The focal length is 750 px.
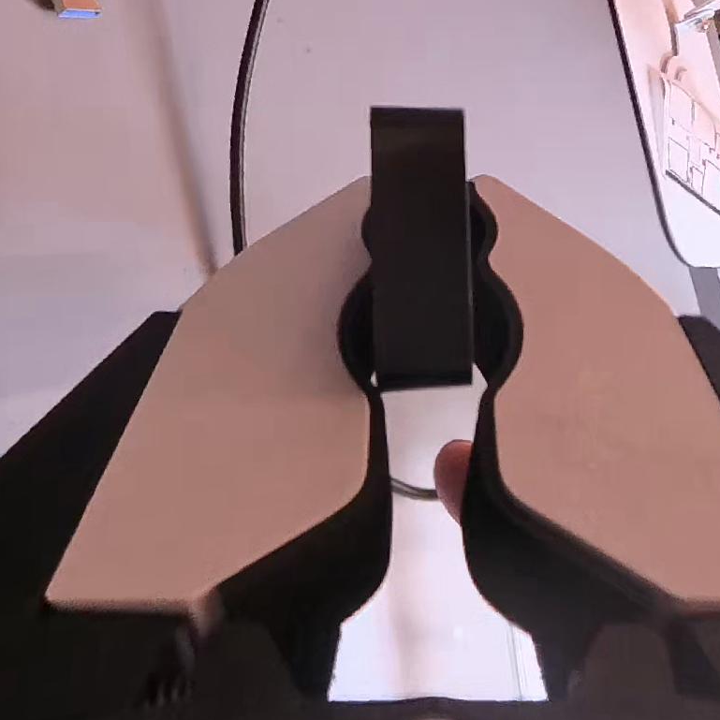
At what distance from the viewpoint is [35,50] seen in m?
0.198

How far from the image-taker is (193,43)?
9.11 inches

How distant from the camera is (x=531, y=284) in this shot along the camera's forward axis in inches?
3.87

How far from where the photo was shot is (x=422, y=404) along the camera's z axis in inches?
10.99

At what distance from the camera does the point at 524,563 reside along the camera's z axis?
7.3 centimetres

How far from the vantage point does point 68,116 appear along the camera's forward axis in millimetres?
202

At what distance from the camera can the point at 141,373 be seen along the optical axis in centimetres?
9.0

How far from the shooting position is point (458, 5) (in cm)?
33.5
